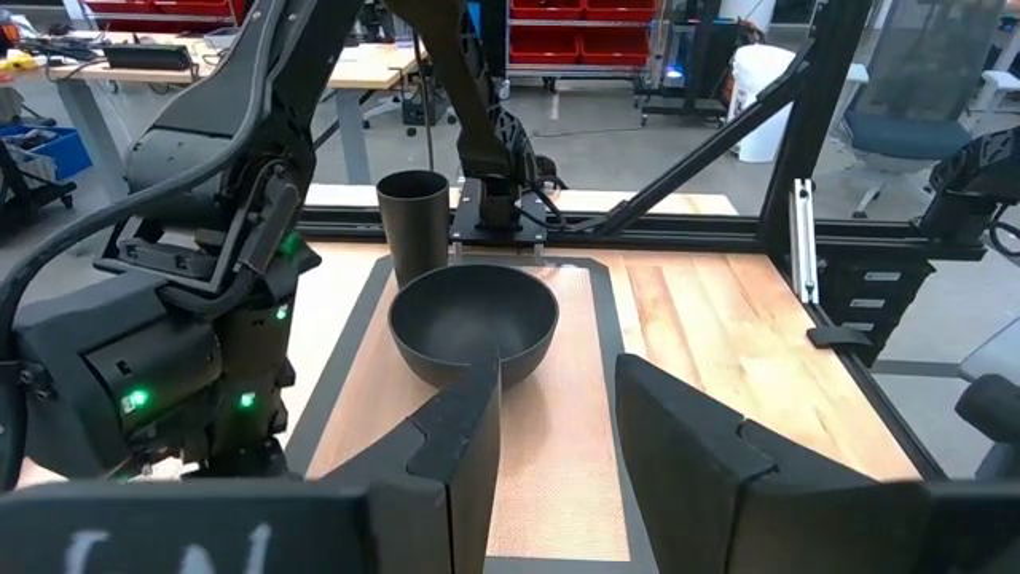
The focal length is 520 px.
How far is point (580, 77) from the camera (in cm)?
460.0
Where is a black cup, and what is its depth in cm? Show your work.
Pixel: (411, 192)
Endpoints: (386, 232), (448, 217)
Apparent span = √((448 − 386)² + (232 − 217)²) = 64 px
Actual span ≈ 6.6 cm
Depth = focal length × actual span / apparent span = 520 × 6.6 / 64 = 53.6 cm
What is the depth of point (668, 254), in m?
0.687
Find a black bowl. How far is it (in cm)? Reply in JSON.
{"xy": [472, 308], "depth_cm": 52.3}
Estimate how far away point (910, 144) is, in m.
2.478
